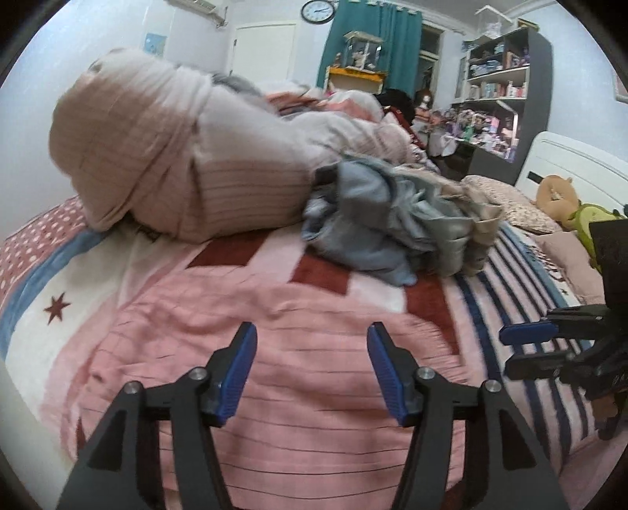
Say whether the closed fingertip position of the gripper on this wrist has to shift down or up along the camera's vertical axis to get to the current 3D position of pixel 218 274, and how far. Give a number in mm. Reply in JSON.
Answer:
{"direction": "up", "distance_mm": 26}

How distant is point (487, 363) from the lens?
0.21 metres

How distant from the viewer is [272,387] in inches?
5.33

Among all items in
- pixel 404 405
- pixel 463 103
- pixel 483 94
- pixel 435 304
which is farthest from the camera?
pixel 463 103

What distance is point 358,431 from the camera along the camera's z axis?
0.12 meters

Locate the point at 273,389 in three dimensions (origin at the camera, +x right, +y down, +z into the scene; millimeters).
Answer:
(-23, 78, 134)

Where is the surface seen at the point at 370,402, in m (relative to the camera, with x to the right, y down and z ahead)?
(0.037, 0.085, 0.126)

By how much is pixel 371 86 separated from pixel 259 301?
2.85 meters

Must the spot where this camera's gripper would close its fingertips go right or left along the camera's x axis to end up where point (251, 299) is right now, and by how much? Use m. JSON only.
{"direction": "left", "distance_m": 0.046}

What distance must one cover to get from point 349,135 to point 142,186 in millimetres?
484

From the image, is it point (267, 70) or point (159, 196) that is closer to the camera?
point (159, 196)

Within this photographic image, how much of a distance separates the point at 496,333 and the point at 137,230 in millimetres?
569

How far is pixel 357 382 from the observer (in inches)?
5.31

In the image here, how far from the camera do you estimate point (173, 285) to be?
18.3 centimetres

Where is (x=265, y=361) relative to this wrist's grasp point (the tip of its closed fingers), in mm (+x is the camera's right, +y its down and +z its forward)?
(-30, 30, 18)

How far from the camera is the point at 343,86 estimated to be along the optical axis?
2.16 m

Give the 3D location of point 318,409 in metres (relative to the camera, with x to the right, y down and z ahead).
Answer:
(0.005, 0.087, 0.125)

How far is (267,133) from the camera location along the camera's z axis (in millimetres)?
287

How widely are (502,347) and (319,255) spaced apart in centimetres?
29.7

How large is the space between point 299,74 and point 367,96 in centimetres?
234.8

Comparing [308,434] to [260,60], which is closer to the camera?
[308,434]

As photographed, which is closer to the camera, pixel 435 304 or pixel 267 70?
pixel 435 304

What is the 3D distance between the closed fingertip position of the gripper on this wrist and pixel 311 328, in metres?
0.04

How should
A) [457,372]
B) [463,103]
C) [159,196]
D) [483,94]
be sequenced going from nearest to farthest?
1. [457,372]
2. [159,196]
3. [483,94]
4. [463,103]

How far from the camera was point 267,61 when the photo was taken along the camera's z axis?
2185 mm

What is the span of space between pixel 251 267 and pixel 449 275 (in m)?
0.31

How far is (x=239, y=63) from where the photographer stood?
221.4 cm
